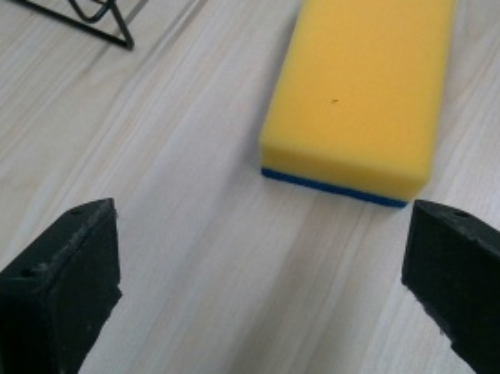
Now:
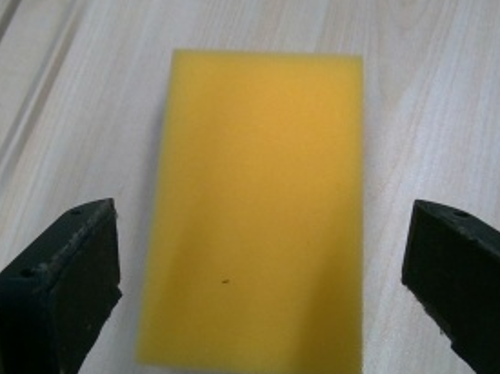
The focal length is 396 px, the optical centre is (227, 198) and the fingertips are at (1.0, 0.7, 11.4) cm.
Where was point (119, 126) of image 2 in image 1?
[254, 28]
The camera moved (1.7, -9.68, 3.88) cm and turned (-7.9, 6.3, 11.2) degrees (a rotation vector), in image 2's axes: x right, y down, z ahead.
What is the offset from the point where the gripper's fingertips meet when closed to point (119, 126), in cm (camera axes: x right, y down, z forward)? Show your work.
In image 1: (254, 28)
Lens distortion: small
Corrected for the turn = (254, 28) rotated by (7.9, -6.3, -11.2) degrees = (169, -39)
Shift in y = -39 - 126 = -165 px
Pixels from centre = -39 - 198 = -237 px
Depth = (focal length × move down - pixels from centre × move ahead) / shift = (396 × (-9.68) - (-237) × 3.88) / (-165) = (-3833.28 - (-919.56)) / (-165) = -2913.72 / (-165) = 17.7 cm
Right of the camera = (x - centre x) × depth / focal length = (119 - 227) × 17.7 / 396 = -4.8 cm
Down from the camera = (y - centre y) × depth / focal length = (126 - 198) × 17.7 / 396 = -3.2 cm
Offset = (right, down, depth) - fingertips = (-4.8, -3.2, 17.7) - (1.0, 0.7, 11.4) = (-5.8, -3.9, 6.3) cm
Would the fingertips close on that exact spot? no
